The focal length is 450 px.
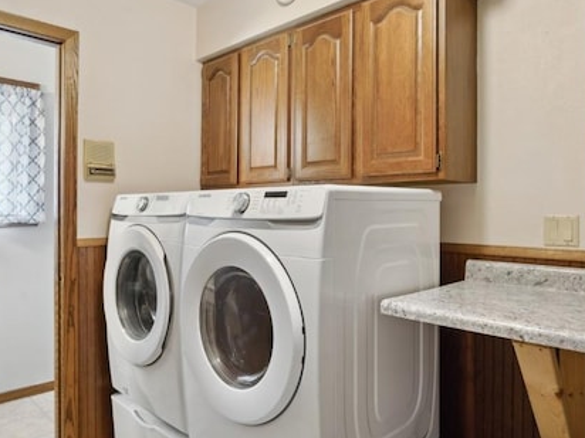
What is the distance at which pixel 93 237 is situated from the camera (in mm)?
2218

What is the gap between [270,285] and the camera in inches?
50.8

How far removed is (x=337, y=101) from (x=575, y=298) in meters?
1.15

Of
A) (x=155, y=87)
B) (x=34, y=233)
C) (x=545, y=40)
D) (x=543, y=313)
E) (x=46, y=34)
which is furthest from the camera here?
(x=34, y=233)

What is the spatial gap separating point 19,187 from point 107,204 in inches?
37.6

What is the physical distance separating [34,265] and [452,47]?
2769 millimetres

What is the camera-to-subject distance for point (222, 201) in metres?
1.51

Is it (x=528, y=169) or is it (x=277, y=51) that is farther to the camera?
(x=277, y=51)

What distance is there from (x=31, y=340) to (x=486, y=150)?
2.92m

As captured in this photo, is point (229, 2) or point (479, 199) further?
point (229, 2)

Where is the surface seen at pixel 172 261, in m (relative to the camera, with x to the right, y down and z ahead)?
(-0.46, 0.16, 1.74)

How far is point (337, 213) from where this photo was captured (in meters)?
1.23

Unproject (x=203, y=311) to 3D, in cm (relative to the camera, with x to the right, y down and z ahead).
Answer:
(-31, 32, 157)

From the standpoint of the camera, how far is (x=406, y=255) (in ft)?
4.93

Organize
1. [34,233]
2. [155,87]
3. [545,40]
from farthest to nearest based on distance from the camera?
[34,233] → [155,87] → [545,40]

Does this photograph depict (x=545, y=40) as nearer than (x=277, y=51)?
Yes

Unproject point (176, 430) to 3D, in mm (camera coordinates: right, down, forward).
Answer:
(-453, 832, 1778)

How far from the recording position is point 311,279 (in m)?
1.21

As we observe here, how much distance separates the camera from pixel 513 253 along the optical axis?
1.63m

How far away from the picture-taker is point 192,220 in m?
1.63

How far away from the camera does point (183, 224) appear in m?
1.69

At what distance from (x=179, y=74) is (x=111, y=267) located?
1.17 metres

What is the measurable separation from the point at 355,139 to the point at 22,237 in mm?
2282
